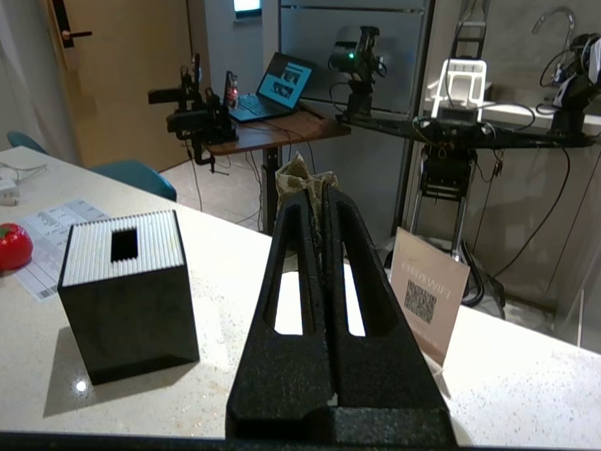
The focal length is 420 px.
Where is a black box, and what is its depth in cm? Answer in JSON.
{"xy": [123, 277], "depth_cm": 45.0}
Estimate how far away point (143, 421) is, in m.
0.47
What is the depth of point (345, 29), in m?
1.62
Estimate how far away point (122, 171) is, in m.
1.64
